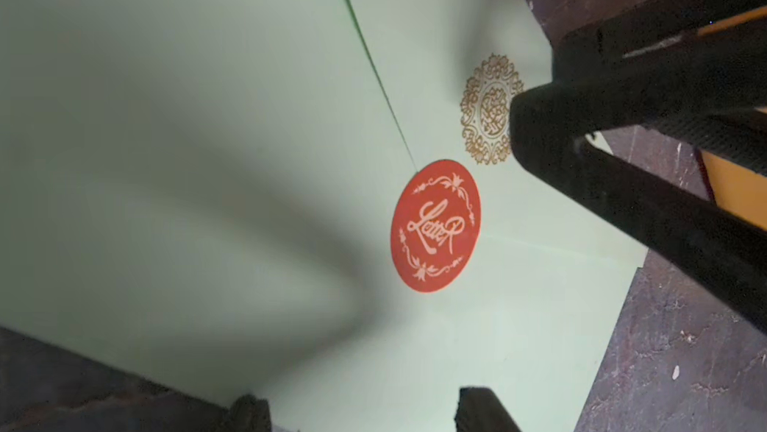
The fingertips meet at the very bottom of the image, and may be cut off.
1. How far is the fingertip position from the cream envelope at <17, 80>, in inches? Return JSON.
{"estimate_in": 3.2}
